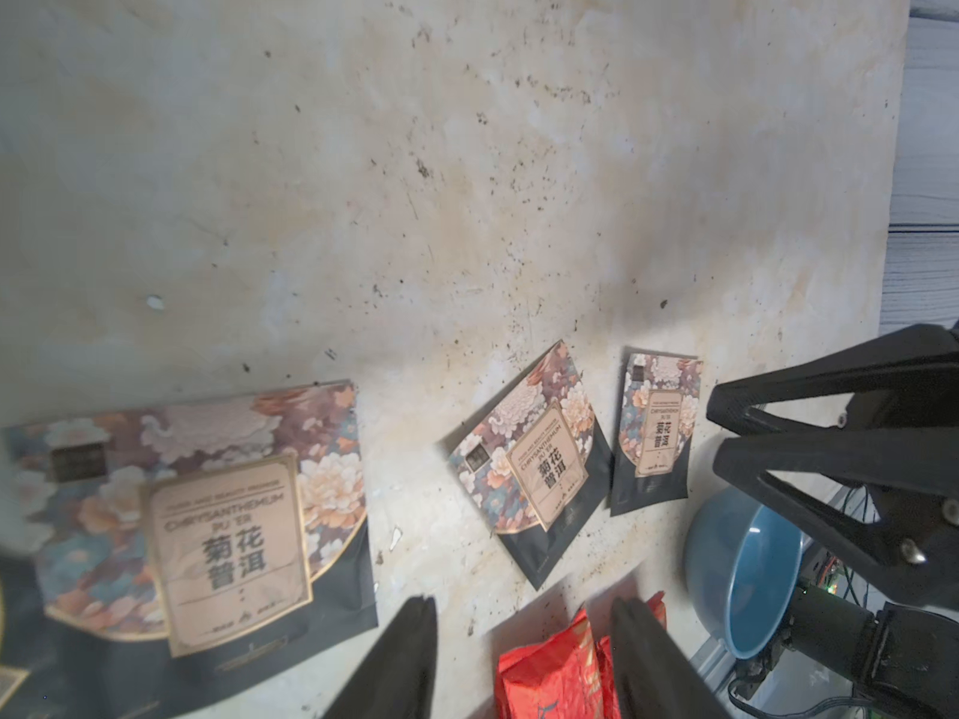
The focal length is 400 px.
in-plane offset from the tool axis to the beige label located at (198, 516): 9.3 cm left, then 0.1 cm up
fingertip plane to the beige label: 2.7 cm
